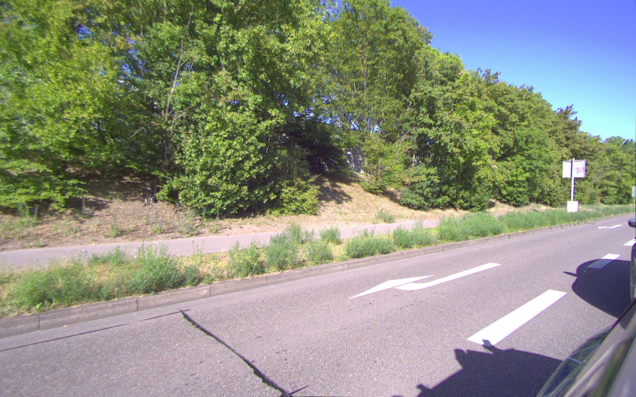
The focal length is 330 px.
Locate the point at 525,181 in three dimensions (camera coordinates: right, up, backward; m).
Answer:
(17.74, 1.09, -27.50)

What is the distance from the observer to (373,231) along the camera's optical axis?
1023cm

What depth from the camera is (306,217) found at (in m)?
12.7

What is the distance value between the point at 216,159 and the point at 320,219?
4727 mm

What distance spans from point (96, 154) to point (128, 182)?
6.58ft

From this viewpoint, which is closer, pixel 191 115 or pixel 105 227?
pixel 105 227

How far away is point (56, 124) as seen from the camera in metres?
7.91

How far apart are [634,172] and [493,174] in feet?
180

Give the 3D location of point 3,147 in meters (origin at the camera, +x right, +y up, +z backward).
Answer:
(-7.36, 1.07, -7.79)

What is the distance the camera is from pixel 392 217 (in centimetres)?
1491

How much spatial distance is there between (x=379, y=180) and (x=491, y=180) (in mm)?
8377

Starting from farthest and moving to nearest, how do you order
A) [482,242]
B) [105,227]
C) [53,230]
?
1. [482,242]
2. [105,227]
3. [53,230]

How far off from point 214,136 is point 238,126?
823mm

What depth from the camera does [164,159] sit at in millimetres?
10503

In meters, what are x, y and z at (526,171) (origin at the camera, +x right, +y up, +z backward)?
(17.51, 1.86, -27.11)

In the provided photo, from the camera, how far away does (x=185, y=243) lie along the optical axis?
26.1 feet

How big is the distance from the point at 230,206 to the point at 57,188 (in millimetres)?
4556

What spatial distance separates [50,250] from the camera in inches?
260

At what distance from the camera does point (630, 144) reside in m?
66.9

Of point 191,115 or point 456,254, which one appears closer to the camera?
point 456,254

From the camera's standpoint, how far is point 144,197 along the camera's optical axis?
33.6ft

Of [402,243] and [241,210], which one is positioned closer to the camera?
[402,243]

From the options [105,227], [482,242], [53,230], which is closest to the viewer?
[53,230]
